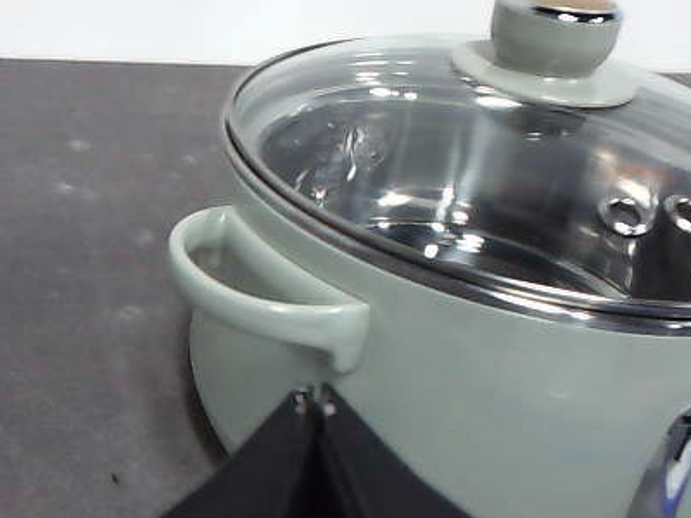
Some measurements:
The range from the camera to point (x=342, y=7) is eight hundred twenty-seven millimetres.
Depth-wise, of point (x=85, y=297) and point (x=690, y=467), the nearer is point (x=690, y=467).
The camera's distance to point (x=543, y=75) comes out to two hundred ninety-one millimetres.
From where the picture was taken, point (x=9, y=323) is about three hundred eighty-seven millimetres away.
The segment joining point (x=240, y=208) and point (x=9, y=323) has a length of one hundred eighty-seven millimetres.
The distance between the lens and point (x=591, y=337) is two hundred sixteen millimetres.
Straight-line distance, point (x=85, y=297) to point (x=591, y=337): two hundred eighty-six millimetres.
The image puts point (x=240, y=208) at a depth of two hundred sixty-five millimetres.
